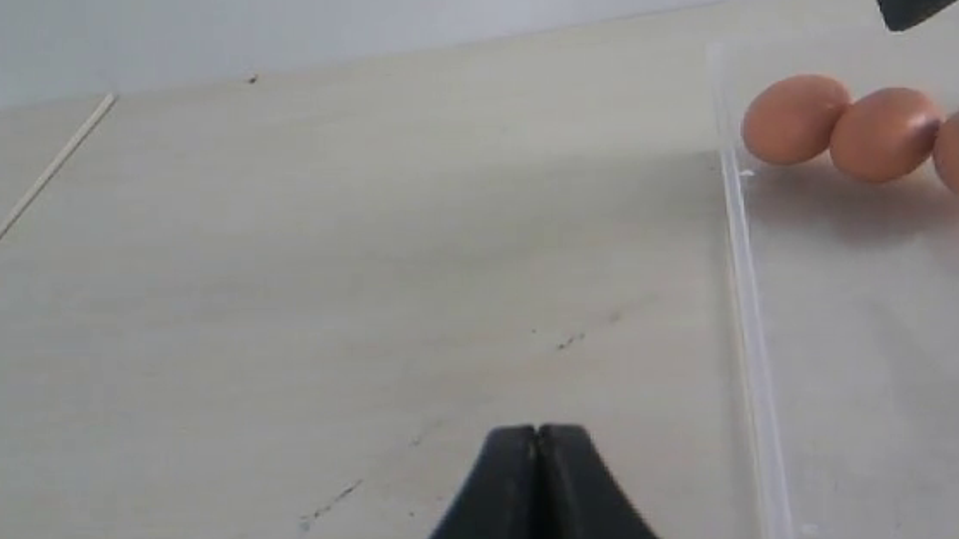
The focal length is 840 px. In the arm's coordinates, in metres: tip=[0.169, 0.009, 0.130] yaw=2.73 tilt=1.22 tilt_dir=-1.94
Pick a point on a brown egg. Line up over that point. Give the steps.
Brown egg: pixel (792, 116)
Going straight down, the gripper lands: below the image
Error right in the image ~ 0.113 m
Error up in the image ~ 0.289 m
Image right, in the arm's axes = (cos(yaw), sin(yaw)) = (cos(2.73), sin(2.73)) = (-0.916, 0.400)
Image up, in the arm's axes = (-sin(yaw), cos(yaw)) = (-0.400, -0.916)
Move = error right * image right + error up * image up = 0.113 * (-0.916, 0.400) + 0.289 * (-0.400, -0.916) = (-0.219, -0.220) m
Goal = tip + move = (0.169, 0.009) + (-0.219, -0.220) = (-0.050, -0.211) m
Length of the move = sqrt((-0.219)**2 + (-0.220)**2) = 0.310 m
Lined up already (within 0.02 m)? 0.310 >= 0.02, so no
